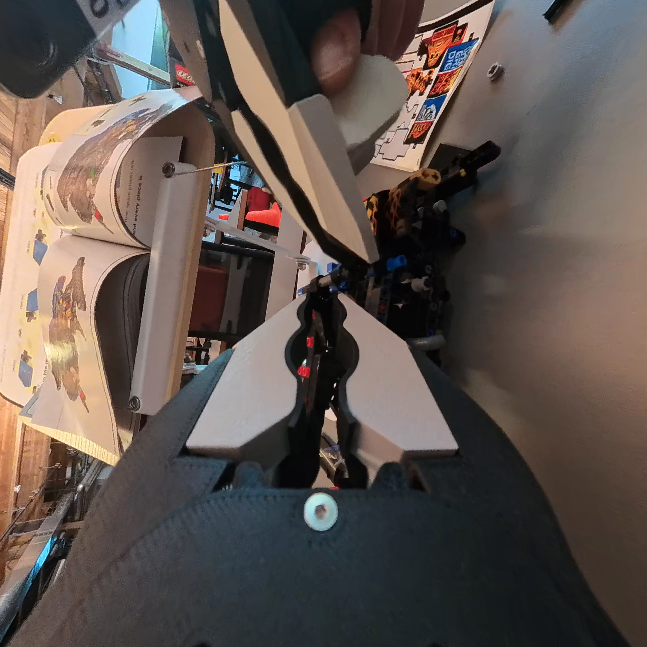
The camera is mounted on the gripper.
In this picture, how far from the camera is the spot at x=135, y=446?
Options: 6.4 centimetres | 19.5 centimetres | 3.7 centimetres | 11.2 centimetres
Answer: 6.4 centimetres
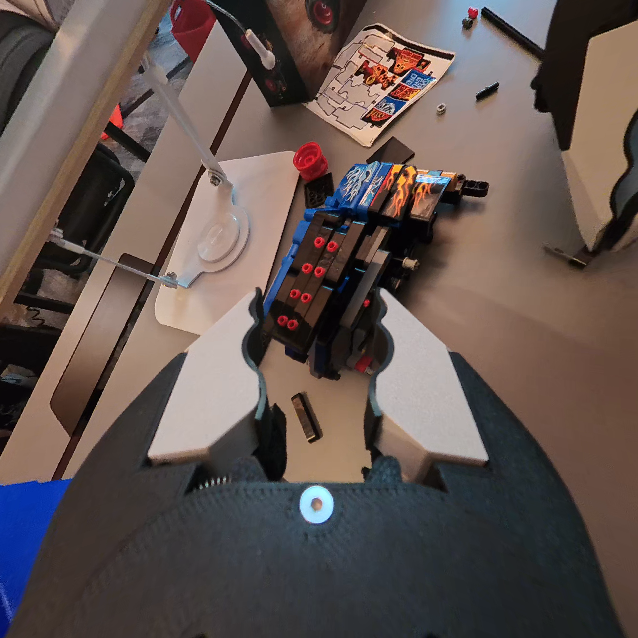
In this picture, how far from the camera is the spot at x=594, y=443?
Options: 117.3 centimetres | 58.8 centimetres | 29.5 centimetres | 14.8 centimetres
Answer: 14.8 centimetres
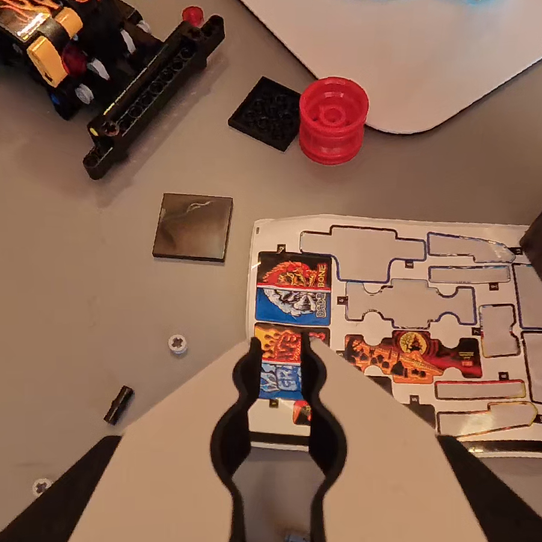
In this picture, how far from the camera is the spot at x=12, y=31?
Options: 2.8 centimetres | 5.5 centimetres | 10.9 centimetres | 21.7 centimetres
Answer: 21.7 centimetres
